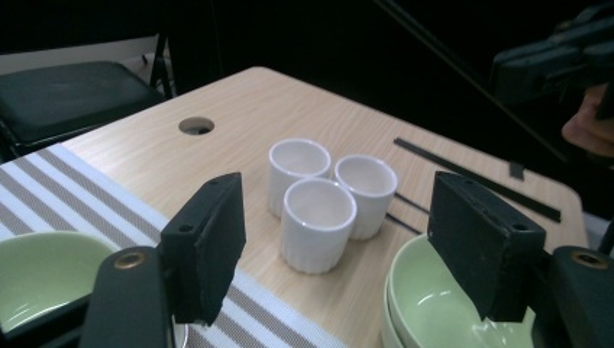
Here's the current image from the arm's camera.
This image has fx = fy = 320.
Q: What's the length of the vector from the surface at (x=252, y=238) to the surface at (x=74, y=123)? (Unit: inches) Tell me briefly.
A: The Euclidean distance from the surface at (x=252, y=238) to the surface at (x=74, y=123) measures 29.9in.
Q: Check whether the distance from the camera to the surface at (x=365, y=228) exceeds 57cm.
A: No.
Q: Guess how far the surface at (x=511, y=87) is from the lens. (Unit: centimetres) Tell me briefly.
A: Along the camera's viewing axis, the surface at (x=511, y=87) is 17.2cm out.
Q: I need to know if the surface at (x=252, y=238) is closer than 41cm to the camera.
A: Yes.
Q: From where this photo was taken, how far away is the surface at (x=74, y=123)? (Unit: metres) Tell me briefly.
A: The surface at (x=74, y=123) is at a depth of 0.804m.
